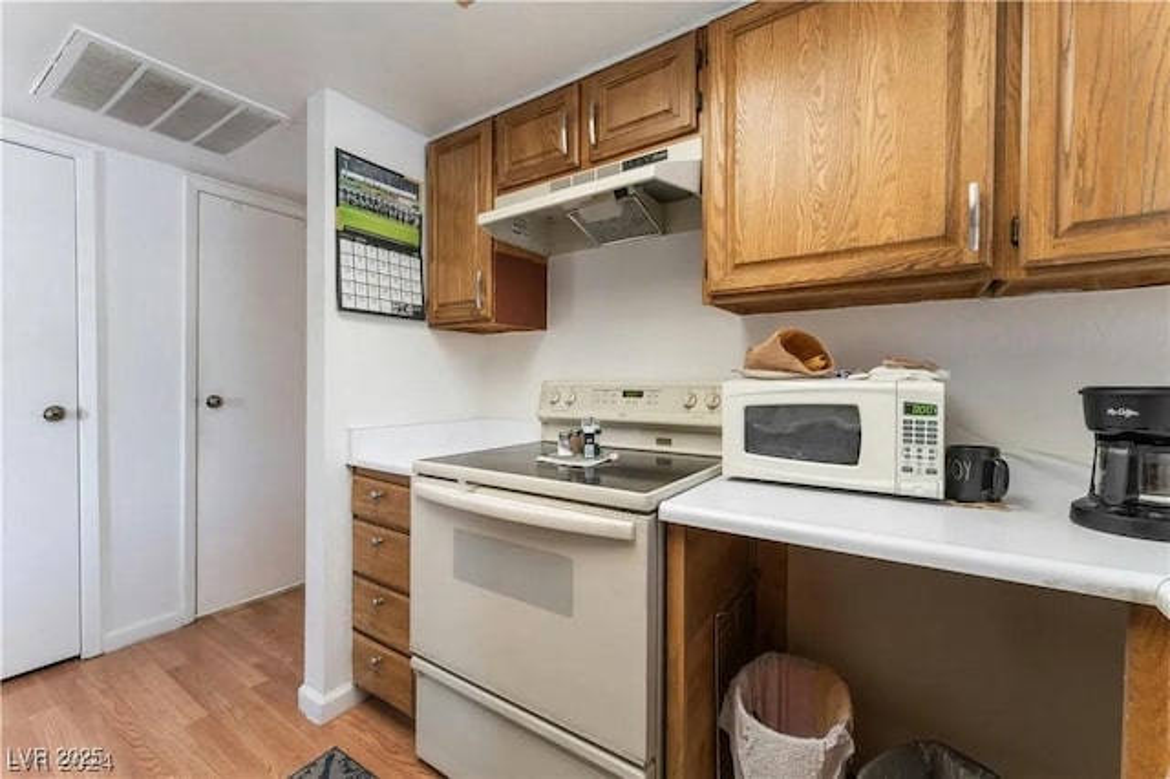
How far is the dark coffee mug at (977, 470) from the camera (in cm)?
100.5
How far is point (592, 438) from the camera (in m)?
1.521
